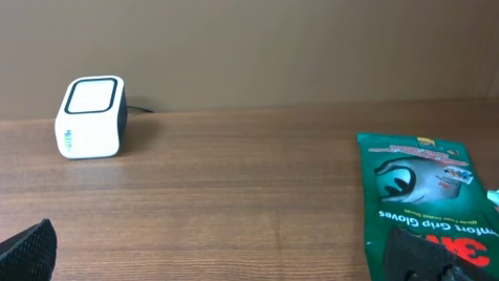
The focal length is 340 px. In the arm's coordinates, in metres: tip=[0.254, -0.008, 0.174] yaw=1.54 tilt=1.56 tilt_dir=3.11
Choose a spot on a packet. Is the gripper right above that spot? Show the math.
Packet: pixel (425, 194)
Where the gripper would land: below the image
Gap right in the image ≈ 0.216 m
Gap up in the image ≈ 0.227 m
Image right, in the arm's axes = (cos(yaw), sin(yaw)) = (cos(1.54), sin(1.54)) = (0.031, 1.000)
Image up, in the arm's axes = (-sin(yaw), cos(yaw)) = (-1.000, 0.031)
Move = gap right · image right + gap up · image up = 0.216 · (0.031, 1.000) + 0.227 · (-1.000, 0.031) = (-0.220, 0.223) m
Target = tip + move = (0.254, -0.008) + (-0.220, 0.223) = (0.034, 0.215) m
Distance to move = √((-0.220)² + 0.223²) = 0.313 m
Lined up (within 0.02 m)? 0.313 ≥ 0.02, so no
